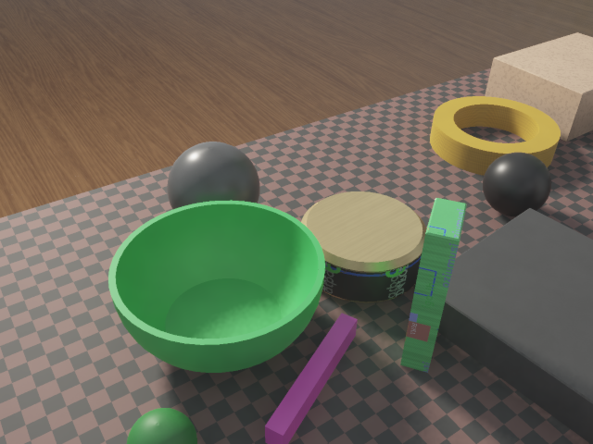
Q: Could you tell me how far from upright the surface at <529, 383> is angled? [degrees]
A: 0
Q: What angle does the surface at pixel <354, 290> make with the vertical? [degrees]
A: 0
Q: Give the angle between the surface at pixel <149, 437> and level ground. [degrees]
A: 23
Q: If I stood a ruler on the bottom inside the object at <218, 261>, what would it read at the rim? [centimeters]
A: 4.5
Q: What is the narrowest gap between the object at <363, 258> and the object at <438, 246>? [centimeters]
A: 2.2
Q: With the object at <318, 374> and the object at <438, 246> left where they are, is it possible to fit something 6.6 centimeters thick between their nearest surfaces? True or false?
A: false
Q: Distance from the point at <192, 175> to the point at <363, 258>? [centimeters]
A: 12.8
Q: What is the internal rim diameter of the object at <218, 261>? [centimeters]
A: 11.2
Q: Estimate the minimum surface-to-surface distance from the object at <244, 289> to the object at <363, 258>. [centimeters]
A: 0.9
